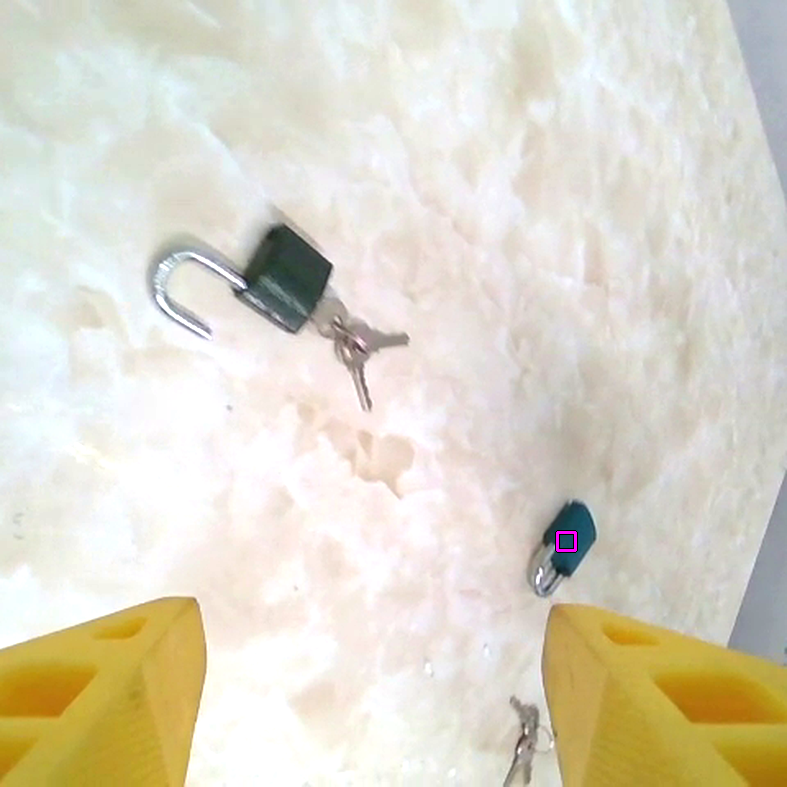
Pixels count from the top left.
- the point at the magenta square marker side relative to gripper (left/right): right
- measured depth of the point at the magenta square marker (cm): 40.4
